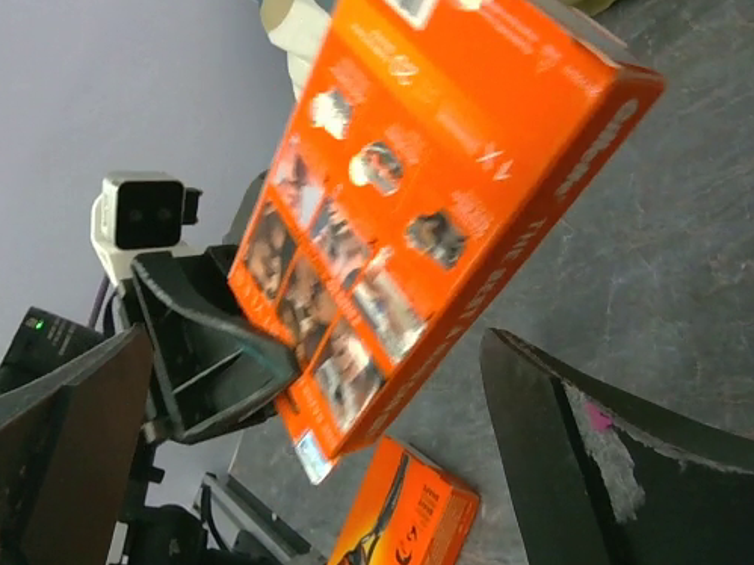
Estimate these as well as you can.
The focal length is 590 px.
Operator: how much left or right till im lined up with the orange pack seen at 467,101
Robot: 4.0 cm to the right
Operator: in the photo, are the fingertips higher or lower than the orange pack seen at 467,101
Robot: lower
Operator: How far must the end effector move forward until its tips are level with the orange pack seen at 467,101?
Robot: 5.1 cm
